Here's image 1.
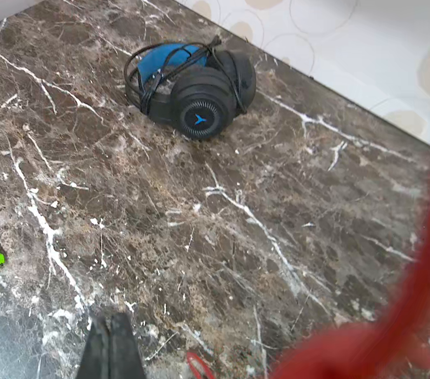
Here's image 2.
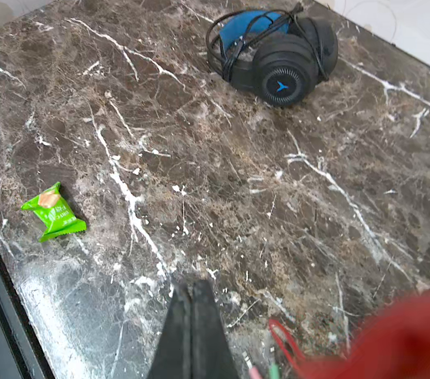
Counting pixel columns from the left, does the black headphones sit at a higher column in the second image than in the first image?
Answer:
yes
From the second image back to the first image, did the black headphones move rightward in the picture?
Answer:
no
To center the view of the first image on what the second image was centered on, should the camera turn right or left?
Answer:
left
